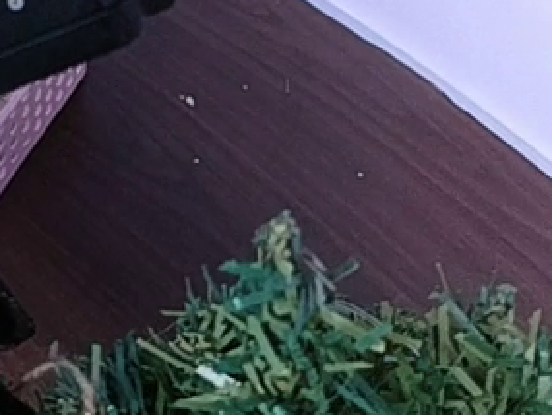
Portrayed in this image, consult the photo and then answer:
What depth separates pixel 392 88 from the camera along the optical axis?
548mm

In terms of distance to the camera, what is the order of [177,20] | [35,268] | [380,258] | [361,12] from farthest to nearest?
[361,12], [177,20], [380,258], [35,268]

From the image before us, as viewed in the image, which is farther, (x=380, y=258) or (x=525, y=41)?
(x=525, y=41)

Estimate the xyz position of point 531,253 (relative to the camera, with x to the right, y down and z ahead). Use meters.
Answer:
(0.203, 0.035, 0.495)

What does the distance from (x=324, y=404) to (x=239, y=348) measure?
16 mm

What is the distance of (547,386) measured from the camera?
0.107 metres

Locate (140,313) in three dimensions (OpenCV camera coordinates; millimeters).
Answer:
(-81, 64, 386)

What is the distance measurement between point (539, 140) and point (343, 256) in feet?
0.822

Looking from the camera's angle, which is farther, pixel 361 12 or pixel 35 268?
pixel 361 12

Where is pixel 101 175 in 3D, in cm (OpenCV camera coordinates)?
(-11.7, -2.1, 43.0)

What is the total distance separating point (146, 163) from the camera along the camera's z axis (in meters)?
0.444

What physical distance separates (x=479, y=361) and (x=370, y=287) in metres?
0.329

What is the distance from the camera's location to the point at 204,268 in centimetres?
41.3

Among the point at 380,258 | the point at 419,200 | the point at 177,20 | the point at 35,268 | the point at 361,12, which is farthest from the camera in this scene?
the point at 361,12

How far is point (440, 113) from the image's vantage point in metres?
0.548

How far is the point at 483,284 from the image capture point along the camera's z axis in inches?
18.33

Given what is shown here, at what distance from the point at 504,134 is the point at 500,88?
0.135 feet

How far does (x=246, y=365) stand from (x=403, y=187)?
40.9 cm

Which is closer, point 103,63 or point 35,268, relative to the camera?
point 35,268

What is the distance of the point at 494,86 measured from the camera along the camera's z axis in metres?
0.567

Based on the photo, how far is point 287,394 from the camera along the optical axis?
9.8 cm

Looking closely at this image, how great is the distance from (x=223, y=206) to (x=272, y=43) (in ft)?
0.562

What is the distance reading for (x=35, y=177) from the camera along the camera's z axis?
0.415 meters
